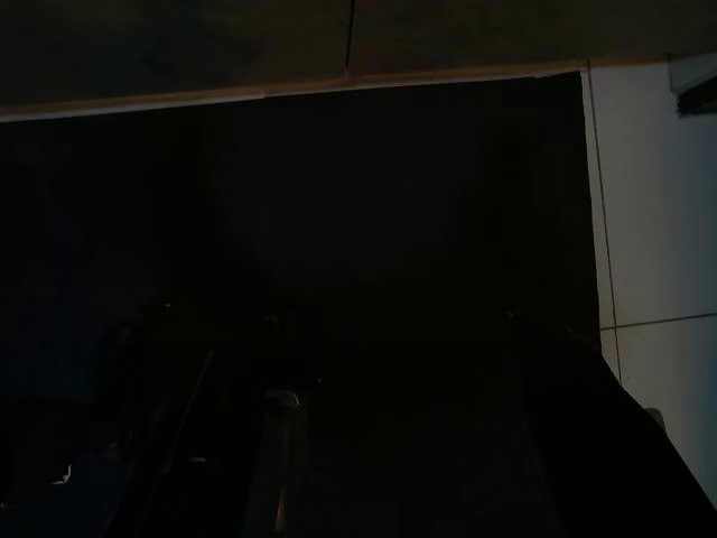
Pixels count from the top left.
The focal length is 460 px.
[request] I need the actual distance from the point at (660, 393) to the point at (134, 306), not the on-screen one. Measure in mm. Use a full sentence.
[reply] The point at (660, 393) and the point at (134, 306) are 776 mm apart.
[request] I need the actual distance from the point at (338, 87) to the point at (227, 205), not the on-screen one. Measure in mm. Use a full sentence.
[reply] The point at (338, 87) and the point at (227, 205) are 230 mm apart.
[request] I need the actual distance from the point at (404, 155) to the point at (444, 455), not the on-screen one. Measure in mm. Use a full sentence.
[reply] The point at (404, 155) and the point at (444, 455) are 437 mm apart.
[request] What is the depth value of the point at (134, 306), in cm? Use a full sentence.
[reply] In this image, the depth of the point at (134, 306) is roughly 63.7 cm.
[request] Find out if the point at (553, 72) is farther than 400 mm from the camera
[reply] Yep
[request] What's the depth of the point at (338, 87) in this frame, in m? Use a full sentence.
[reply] Measured from the camera, the point at (338, 87) is 0.642 m away.
